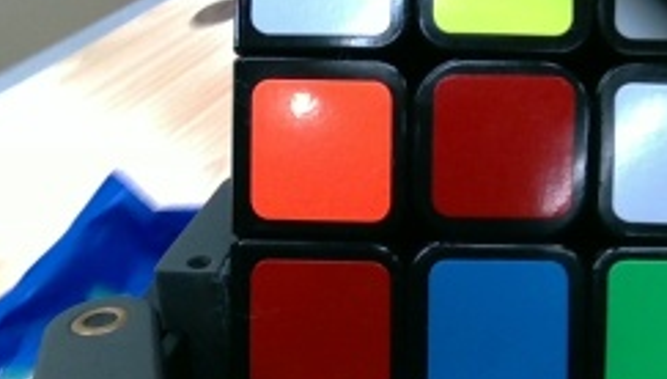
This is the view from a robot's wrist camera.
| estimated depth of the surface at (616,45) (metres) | 0.065 |
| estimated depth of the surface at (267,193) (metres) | 0.073 |
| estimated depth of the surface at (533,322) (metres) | 0.067 |
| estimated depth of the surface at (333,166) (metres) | 0.071 |
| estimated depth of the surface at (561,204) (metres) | 0.067 |
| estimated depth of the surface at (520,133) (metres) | 0.067 |
